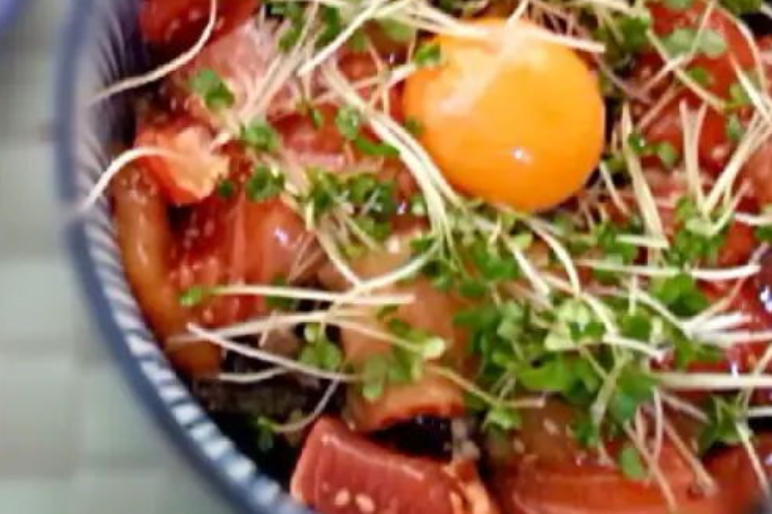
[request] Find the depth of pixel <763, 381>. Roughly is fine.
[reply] 45 cm
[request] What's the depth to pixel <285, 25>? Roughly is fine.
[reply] 47 cm
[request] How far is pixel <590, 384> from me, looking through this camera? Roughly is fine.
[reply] 44 cm
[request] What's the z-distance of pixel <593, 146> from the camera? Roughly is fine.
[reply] 46 cm
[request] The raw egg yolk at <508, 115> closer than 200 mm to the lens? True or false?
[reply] false
